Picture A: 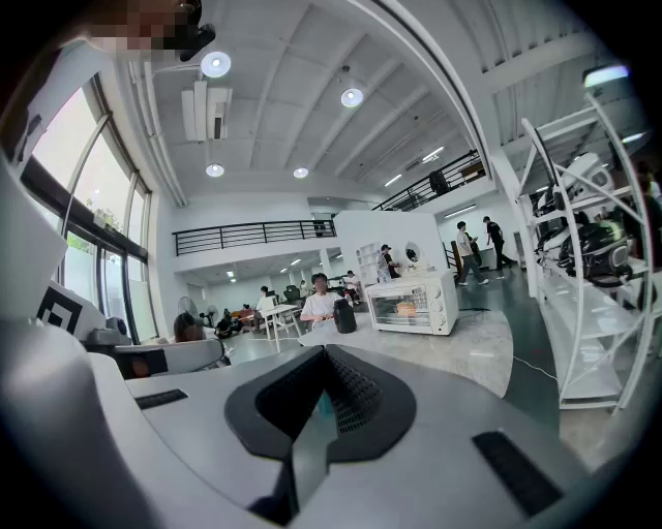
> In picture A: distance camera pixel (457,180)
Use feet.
~12.3 feet.
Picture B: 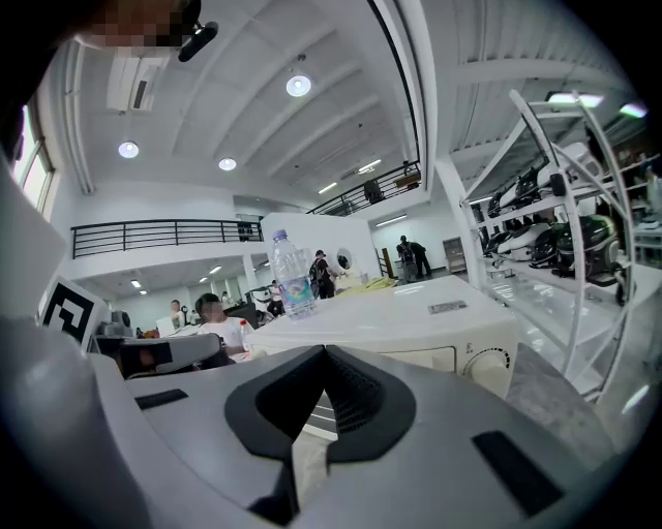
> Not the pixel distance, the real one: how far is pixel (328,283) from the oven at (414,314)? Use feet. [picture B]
~11.9 feet.
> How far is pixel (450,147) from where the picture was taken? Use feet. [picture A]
~12.3 feet.
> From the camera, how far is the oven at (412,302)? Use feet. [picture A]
~2.3 feet.
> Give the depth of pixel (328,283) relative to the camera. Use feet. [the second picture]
~12.5 feet.
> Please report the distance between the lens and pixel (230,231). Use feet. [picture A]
~13.9 feet.
